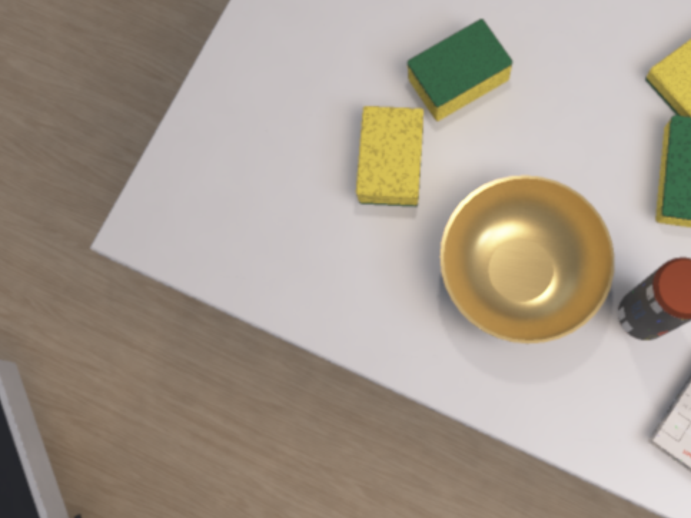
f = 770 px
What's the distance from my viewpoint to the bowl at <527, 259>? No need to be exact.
Around 30 inches
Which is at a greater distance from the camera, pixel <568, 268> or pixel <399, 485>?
Pixel <399, 485>
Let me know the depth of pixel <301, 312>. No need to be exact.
Around 31 inches
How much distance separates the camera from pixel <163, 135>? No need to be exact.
Around 34 inches
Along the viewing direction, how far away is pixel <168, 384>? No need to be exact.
Around 67 inches
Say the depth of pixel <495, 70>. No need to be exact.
Around 31 inches
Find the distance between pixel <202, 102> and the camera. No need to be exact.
Around 34 inches
